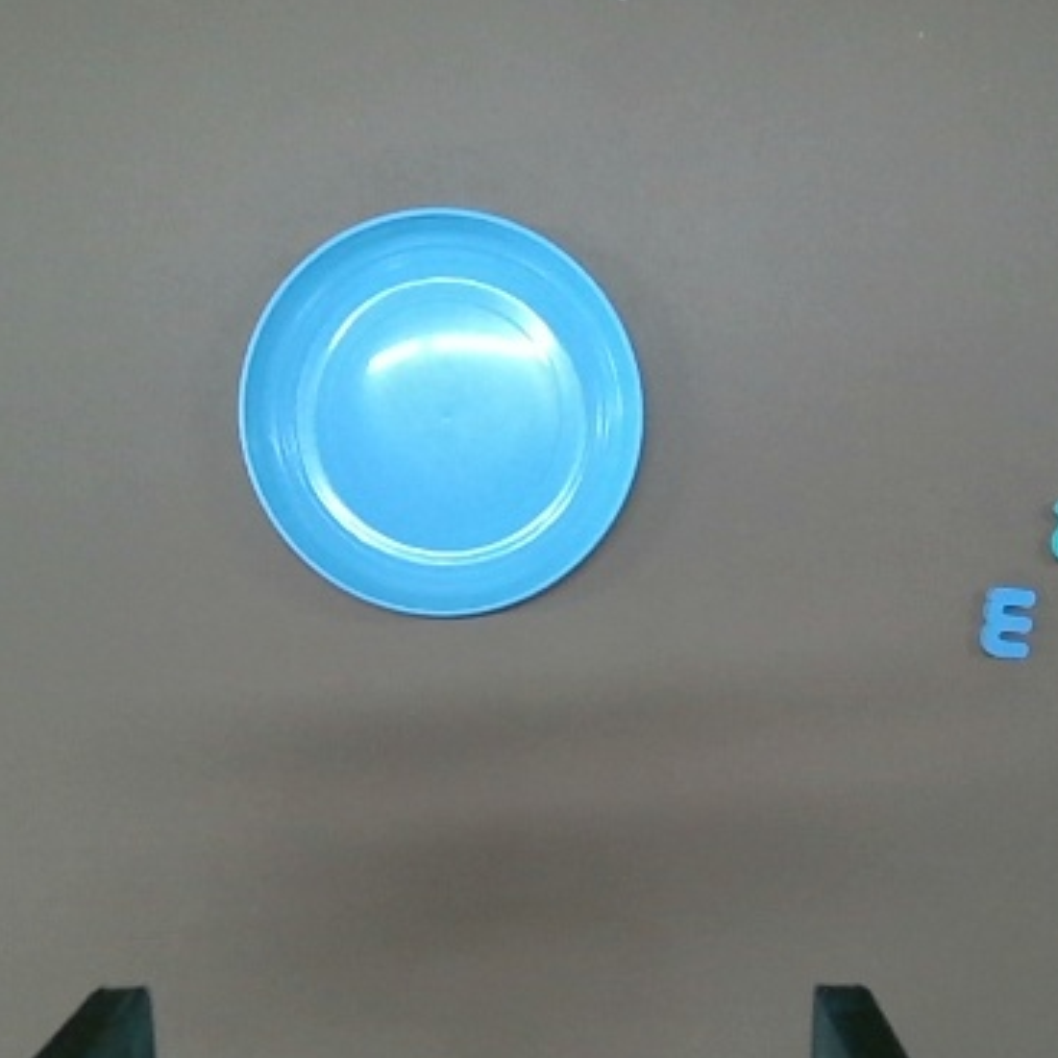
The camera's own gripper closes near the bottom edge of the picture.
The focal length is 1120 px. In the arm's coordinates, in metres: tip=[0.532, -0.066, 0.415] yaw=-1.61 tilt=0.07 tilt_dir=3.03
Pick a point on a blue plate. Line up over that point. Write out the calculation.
Blue plate: at (442, 396)
Going straight down, the gripper lands at: (540, 591)
Error right in the image ≈ -0.047 m
Error up in the image ≈ 0.097 m
Image right, in the arm's axes = (cos(yaw), sin(yaw)) = (cos(-1.61), sin(-1.61)) = (-0.039, -0.999)
Image up, in the arm's axes = (-sin(yaw), cos(yaw)) = (0.999, -0.039)
Move = error right × image right + error up × image up = -0.047 × (-0.039, -0.999) + 0.097 × (0.999, -0.039) = (0.099, 0.043) m
Target = tip + move = (0.532, -0.066) + (0.099, 0.043) = (0.631, -0.023) m
Distance to move = √(0.099² + 0.043²) = 0.108 m
Lined up before the move (within 0.02 m)? 0.108 ≥ 0.02, so no
